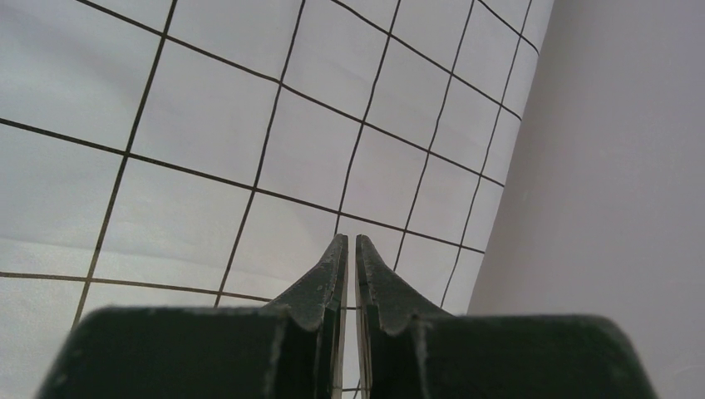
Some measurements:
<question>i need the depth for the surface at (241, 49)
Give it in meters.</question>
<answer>~0.250m.</answer>
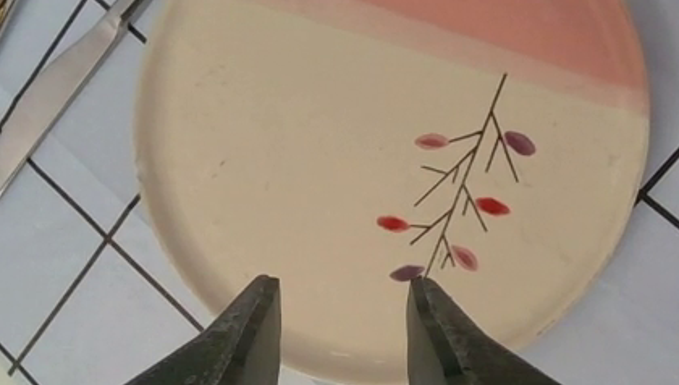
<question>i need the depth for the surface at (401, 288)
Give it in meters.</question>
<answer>~0.281m.</answer>
